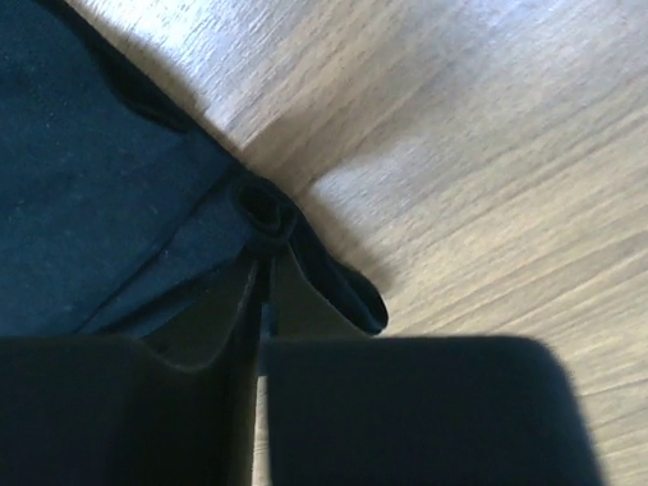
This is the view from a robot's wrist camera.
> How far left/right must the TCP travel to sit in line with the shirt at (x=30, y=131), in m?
0.070 m to the left.
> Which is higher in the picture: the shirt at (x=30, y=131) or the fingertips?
In the picture, the shirt at (x=30, y=131) appears higher than the fingertips.
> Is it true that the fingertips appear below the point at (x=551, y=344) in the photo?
No.
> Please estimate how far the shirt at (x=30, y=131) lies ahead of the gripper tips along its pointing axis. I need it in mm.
About 26 mm along the axis.
